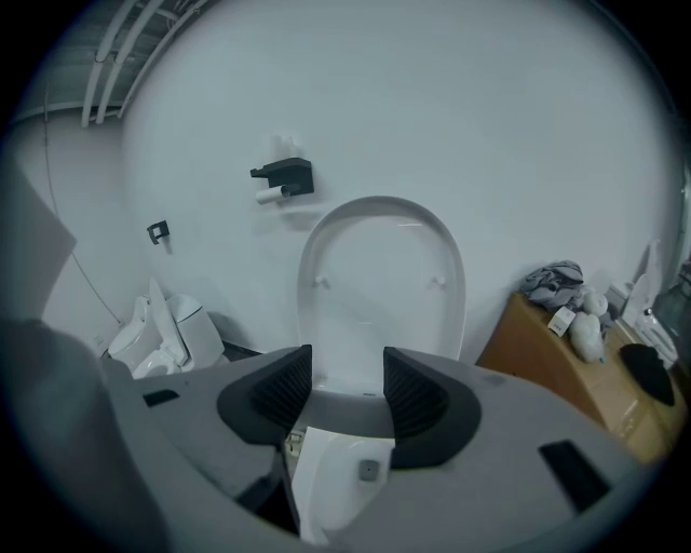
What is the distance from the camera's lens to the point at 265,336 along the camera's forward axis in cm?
92.2

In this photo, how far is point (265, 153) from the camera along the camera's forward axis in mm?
414

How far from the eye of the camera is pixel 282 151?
1.402 feet

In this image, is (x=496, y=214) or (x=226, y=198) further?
(x=226, y=198)

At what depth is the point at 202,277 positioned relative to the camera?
842mm

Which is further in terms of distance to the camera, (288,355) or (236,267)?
(236,267)

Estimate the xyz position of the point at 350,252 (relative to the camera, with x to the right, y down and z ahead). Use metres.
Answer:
(0.002, -0.038, 0.352)

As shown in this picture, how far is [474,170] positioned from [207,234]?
1.16m

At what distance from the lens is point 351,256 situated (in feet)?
1.16

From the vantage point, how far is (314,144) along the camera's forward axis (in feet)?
1.43

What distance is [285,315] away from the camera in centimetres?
78.7

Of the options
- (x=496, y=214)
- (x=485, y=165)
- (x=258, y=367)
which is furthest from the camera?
(x=496, y=214)

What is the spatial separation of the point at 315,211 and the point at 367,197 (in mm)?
292

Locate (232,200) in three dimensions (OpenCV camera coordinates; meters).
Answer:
(-0.494, -0.292, 0.576)

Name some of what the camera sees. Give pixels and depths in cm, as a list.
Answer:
- lid (381,282): 35.5 cm
- black paper holder (284,178): 49.1 cm

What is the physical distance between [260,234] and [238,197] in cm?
18.9

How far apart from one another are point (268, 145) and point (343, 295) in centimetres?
50.9

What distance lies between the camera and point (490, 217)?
41.6 cm
